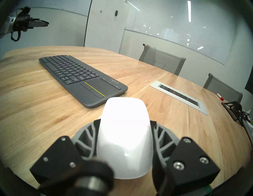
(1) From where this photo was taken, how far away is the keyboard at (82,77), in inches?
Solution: about 10.2 inches
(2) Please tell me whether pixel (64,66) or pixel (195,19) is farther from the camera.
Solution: pixel (195,19)
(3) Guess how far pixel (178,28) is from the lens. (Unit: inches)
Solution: about 80.1 inches
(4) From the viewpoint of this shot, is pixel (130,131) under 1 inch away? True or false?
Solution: false
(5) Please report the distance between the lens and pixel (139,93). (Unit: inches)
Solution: about 12.1 inches
